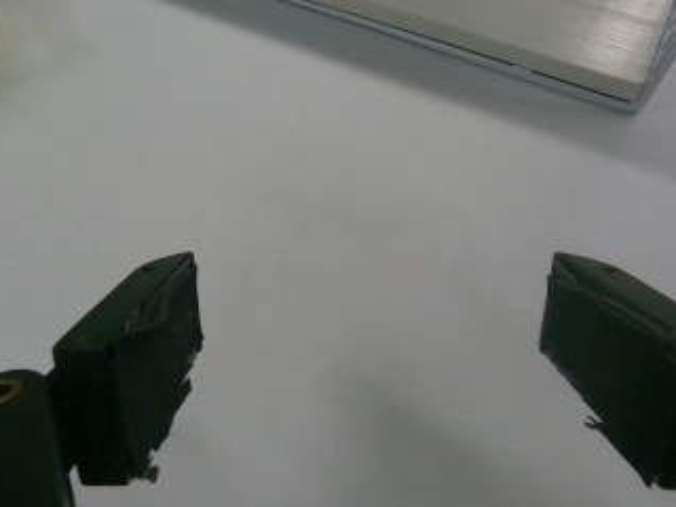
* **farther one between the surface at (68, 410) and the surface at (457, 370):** surface at (457, 370)
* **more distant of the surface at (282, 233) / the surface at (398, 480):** surface at (282, 233)
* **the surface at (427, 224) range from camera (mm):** 183
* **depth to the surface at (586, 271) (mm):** 83
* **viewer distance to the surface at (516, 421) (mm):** 138
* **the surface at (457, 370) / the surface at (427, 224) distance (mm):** 60
